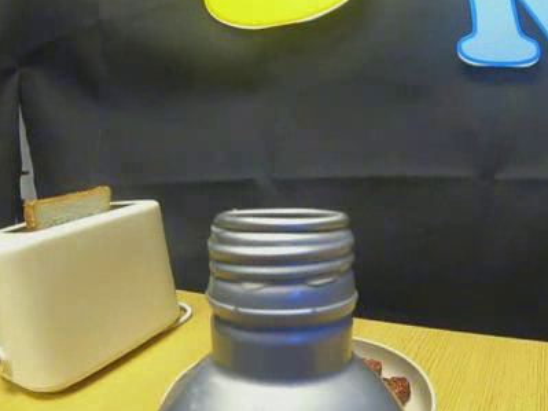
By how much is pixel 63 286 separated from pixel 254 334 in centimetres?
37.6

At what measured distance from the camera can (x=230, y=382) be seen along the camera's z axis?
0.08m

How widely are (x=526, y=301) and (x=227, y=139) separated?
0.51 m

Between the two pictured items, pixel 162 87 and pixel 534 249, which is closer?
pixel 534 249

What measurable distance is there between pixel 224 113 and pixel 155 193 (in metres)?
0.21

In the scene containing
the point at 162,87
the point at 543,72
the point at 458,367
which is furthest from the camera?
the point at 162,87

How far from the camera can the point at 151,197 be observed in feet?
2.59

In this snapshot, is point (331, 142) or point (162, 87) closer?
point (331, 142)

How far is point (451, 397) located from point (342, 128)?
422 millimetres

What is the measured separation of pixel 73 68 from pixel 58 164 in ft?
0.82

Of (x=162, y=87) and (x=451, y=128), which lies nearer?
(x=451, y=128)

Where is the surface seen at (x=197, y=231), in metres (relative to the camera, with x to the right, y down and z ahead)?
(-0.128, 0.047, 0.744)

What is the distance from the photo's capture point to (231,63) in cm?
68.2

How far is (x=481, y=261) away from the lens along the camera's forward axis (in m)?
0.53

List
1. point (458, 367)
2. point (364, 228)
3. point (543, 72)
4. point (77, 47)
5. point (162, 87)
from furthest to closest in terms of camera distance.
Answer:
point (77, 47) > point (162, 87) > point (364, 228) > point (543, 72) > point (458, 367)

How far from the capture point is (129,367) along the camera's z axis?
0.42 metres

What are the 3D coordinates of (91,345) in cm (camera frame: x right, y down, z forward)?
(-18.9, 15.6, 41.3)

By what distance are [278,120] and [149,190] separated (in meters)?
0.29

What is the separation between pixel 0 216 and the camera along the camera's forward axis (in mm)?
931

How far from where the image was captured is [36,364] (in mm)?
366

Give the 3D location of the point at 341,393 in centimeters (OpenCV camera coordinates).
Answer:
(1.4, 4.3, 8.2)

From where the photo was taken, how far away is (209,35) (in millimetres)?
697

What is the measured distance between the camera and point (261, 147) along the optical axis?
671 millimetres
